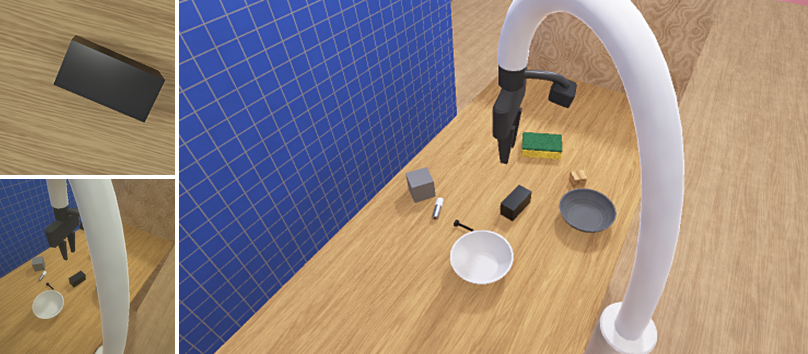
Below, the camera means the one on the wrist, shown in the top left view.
What's the z-distance of the block @ [109, 78] from the camera?
around 9.9 inches
What's the depth to point [33, 165]?
around 12.0 inches
I want to know how far point [10, 161] is from the camera.
around 12.0 inches
Please estimate how far the block @ [109, 78] lies from point [10, 161].
around 4.5 inches
i need the depth for point [160, 4]
around 10.7 inches
